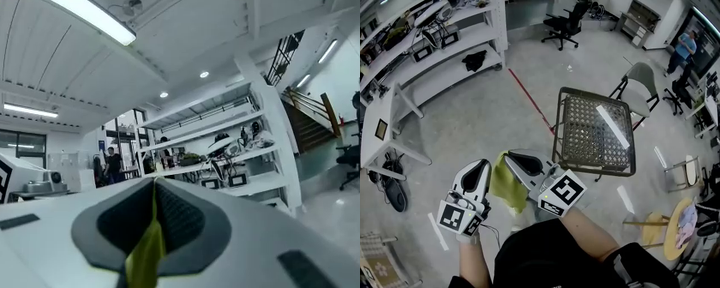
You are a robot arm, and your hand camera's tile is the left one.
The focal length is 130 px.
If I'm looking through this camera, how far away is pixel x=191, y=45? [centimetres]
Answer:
181.9 centimetres
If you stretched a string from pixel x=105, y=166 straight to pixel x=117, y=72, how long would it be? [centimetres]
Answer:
358.8 centimetres
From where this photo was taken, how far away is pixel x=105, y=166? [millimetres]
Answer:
4257 millimetres
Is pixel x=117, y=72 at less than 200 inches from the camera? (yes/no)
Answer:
yes
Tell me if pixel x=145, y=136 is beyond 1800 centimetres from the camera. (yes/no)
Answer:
no
